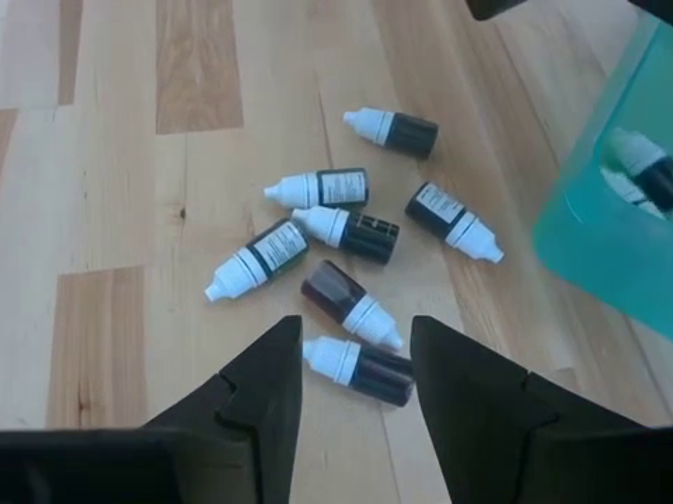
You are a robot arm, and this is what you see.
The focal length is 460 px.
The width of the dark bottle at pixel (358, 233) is 1.7 cm.
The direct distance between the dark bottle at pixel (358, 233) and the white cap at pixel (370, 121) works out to 6.5 cm.
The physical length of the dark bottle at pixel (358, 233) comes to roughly 4.8 cm.
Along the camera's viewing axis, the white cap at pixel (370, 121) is 22.9 cm out.
